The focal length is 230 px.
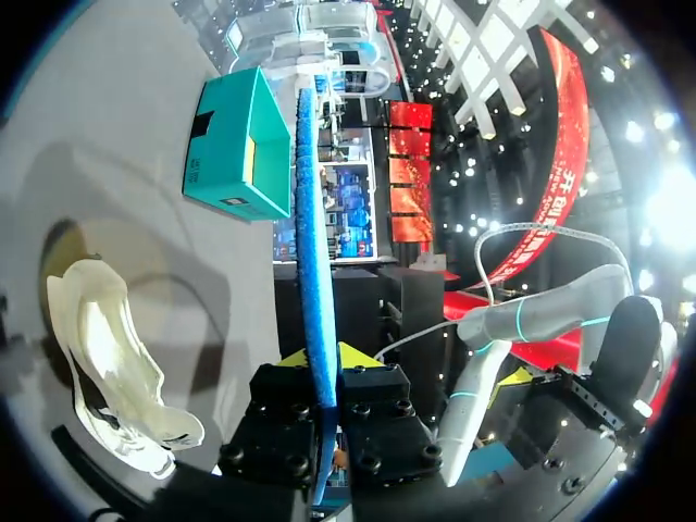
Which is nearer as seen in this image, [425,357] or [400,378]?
[400,378]

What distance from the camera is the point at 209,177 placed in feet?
1.18

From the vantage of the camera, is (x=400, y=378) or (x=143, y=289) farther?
(x=143, y=289)

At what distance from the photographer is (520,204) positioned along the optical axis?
3850 millimetres

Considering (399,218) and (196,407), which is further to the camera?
(399,218)

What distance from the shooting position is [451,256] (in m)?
6.41

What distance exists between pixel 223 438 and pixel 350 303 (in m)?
2.04

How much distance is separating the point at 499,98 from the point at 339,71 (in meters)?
4.18

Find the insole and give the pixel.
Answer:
(310,218)

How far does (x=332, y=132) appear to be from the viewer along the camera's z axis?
19.116 feet

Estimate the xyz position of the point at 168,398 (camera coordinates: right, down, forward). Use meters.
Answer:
(-0.293, 0.239, 0.256)

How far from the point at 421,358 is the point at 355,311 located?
112.9cm

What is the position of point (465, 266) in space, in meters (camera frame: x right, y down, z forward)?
(3.546, 0.221, 5.764)

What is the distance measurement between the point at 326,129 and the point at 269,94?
247.96 inches

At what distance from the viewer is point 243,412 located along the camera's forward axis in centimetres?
51.4

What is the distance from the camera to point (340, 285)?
233.9cm

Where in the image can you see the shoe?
(103, 360)

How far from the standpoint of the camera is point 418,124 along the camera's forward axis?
630.4 centimetres

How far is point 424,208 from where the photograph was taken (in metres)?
6.73
